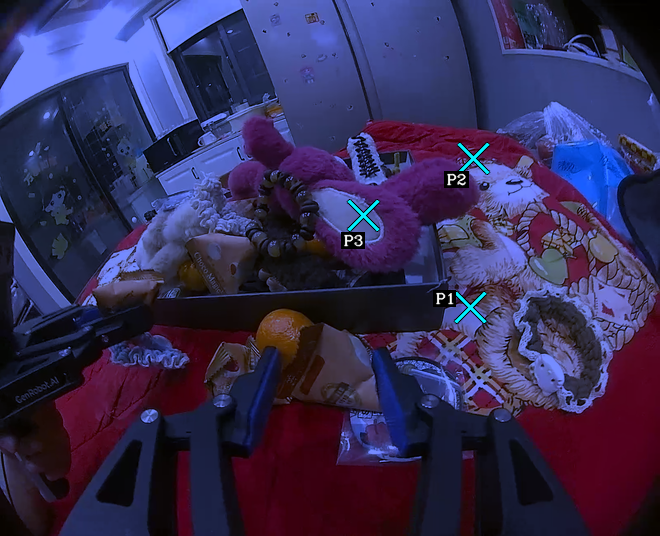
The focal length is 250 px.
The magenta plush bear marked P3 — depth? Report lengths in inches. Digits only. 5.3
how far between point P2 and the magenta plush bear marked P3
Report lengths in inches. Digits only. 9.4
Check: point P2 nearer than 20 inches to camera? Yes
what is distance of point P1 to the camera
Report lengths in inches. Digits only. 5.4
